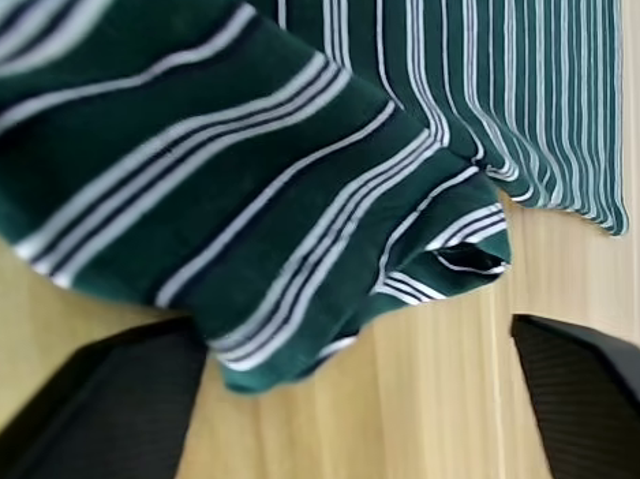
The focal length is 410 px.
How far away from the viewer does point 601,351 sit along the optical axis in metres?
0.066

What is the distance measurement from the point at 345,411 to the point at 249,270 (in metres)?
0.070

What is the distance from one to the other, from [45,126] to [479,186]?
12.0cm

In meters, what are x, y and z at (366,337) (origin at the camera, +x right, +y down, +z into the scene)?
(0.017, 0.036, 0.150)

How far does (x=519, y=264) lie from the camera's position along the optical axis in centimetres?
22.9

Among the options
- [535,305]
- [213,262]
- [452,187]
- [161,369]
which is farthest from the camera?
[535,305]

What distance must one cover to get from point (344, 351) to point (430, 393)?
60 millimetres

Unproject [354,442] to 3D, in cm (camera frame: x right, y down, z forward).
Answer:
(1.3, 7.5, 14.4)

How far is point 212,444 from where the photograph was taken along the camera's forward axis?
0.108m

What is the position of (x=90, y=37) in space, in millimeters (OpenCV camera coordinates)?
(-47, -41, 91)

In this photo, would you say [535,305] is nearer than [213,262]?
No

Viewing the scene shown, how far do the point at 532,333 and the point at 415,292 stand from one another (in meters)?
0.053

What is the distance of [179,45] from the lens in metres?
0.101

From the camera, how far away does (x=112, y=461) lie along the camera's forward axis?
0.060m

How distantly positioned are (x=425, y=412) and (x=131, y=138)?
153 millimetres

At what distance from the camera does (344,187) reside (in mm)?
121

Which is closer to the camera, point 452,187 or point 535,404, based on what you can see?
point 535,404

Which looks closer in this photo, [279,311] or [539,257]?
[279,311]

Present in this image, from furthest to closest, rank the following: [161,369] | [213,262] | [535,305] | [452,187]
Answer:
[535,305] → [452,187] → [213,262] → [161,369]

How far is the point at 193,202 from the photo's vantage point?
3.99 inches

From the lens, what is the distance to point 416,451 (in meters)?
0.169

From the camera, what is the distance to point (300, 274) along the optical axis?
0.368ft

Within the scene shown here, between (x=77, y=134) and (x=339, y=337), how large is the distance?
0.266 feet
